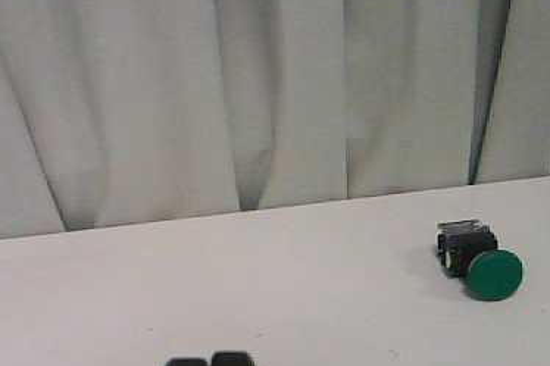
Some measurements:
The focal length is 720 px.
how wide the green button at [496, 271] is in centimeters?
3.7
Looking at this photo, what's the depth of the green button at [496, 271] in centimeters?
50.0
